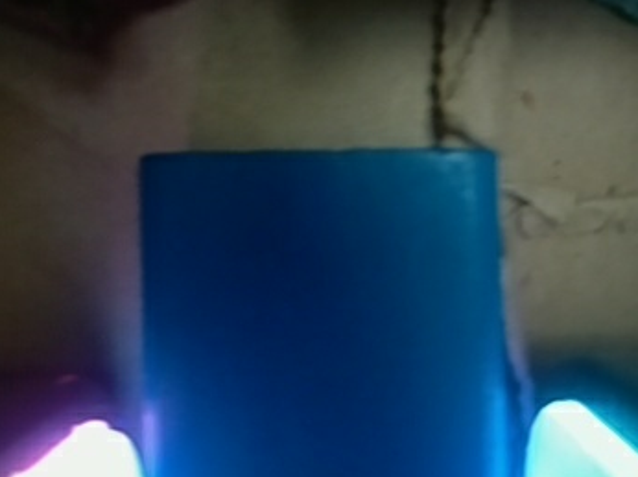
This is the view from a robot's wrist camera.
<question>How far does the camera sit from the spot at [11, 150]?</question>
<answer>Approx. 6.8 centimetres.</answer>
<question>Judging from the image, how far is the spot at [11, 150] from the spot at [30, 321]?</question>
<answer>Approx. 2.0 centimetres.</answer>
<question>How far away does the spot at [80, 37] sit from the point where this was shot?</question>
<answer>Approx. 6.7 centimetres.</answer>
